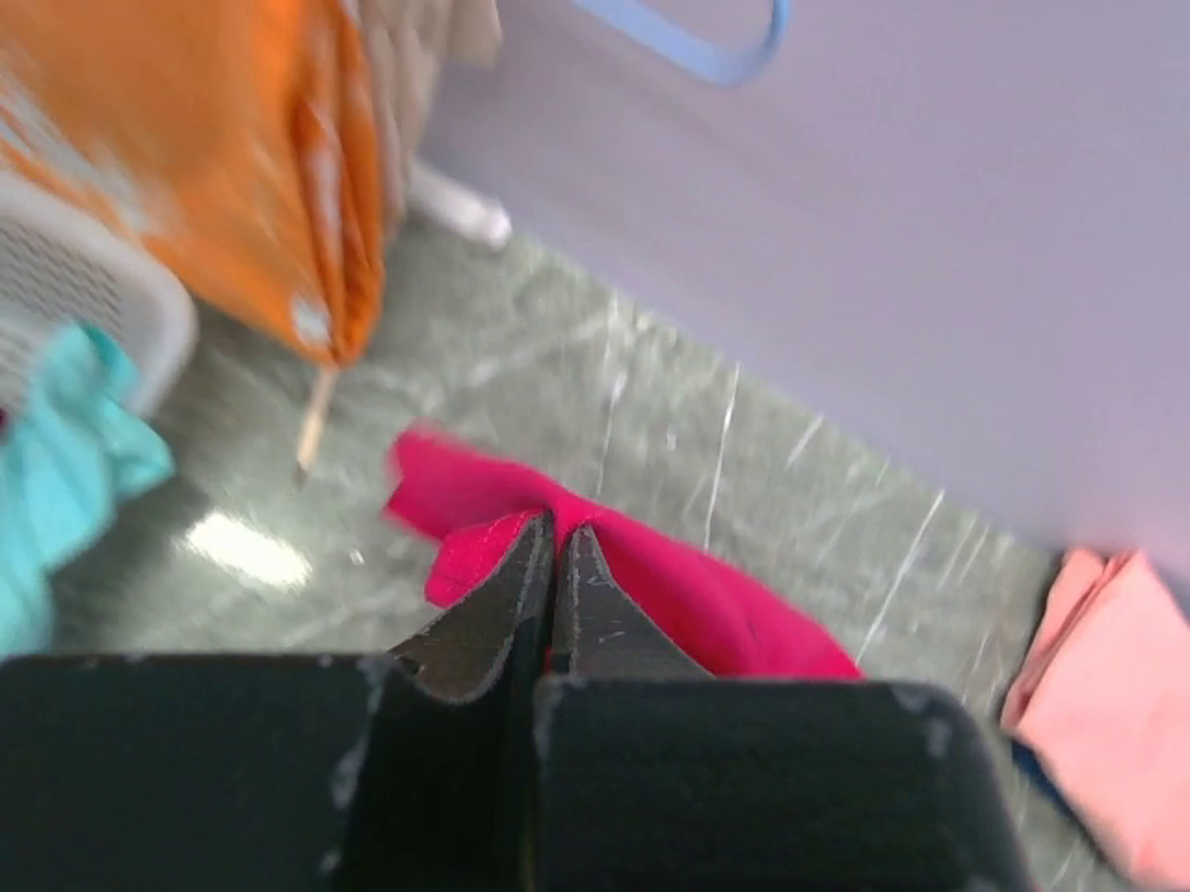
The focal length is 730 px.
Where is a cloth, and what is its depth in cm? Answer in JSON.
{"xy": [1097, 705], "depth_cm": 62.8}
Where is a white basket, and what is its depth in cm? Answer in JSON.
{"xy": [67, 270], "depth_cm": 37.2}
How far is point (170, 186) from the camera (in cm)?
31.6
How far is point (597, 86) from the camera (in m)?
0.428
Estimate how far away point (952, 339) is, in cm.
50.0
